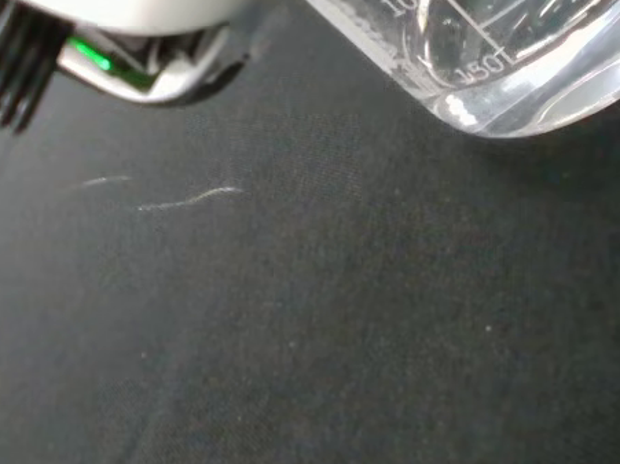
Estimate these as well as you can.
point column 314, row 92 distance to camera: 8.7 in
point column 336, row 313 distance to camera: 6.6 in
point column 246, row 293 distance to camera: 7.7 in
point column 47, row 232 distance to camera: 13.1 in
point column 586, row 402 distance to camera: 4.6 in
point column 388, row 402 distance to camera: 5.6 in
